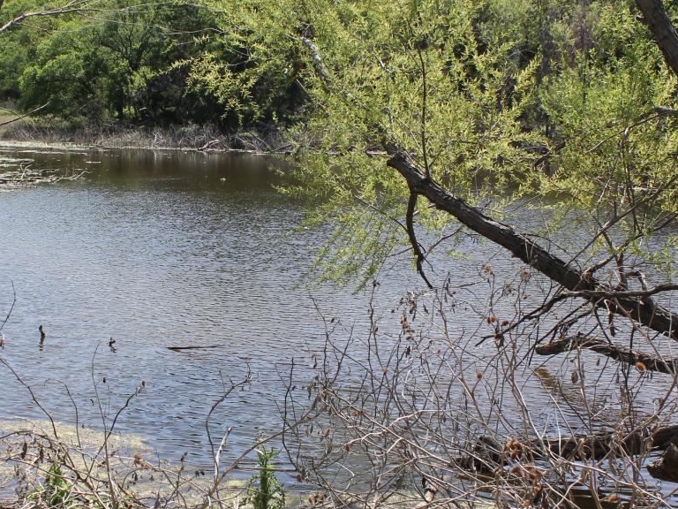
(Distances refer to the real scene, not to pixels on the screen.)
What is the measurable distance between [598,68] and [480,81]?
6.68 feet

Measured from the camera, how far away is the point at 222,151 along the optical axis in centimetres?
4438

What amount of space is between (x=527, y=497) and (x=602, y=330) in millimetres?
1745

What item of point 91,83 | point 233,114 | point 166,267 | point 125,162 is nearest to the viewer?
point 166,267

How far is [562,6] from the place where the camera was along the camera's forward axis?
85.2 ft

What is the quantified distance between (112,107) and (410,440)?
170 ft

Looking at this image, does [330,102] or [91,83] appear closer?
[330,102]

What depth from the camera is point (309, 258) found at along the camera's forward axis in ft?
54.5

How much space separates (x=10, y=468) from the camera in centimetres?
704

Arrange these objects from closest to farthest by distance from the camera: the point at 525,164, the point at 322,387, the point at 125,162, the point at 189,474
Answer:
the point at 322,387, the point at 189,474, the point at 525,164, the point at 125,162

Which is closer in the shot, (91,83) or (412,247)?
(412,247)

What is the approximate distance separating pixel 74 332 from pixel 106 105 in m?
43.0

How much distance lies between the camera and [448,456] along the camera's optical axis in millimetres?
4170

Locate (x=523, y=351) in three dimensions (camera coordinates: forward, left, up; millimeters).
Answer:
(8724, -1521, -807)

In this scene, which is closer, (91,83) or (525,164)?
(525,164)

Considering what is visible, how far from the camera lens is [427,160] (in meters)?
9.17

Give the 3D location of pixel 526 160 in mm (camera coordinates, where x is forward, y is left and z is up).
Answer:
(11235, -1978, 1002)

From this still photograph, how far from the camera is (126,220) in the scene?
21.5m

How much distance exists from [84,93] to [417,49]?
46146 mm

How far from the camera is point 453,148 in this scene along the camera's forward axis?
10337 mm

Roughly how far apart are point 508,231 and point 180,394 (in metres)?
3.49

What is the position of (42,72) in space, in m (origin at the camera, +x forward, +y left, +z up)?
(55.00, 16.33, 10.04)

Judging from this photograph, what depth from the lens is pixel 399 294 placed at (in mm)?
13138
